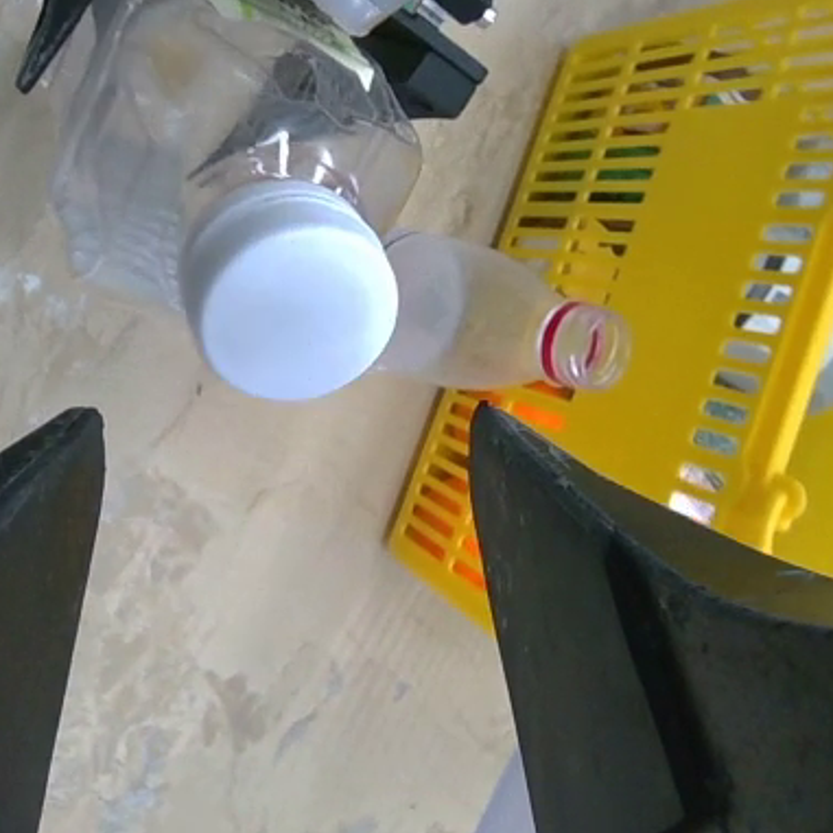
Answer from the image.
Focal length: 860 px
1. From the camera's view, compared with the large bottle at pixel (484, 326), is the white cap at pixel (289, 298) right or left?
Left.
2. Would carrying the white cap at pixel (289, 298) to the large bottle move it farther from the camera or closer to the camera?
Farther.
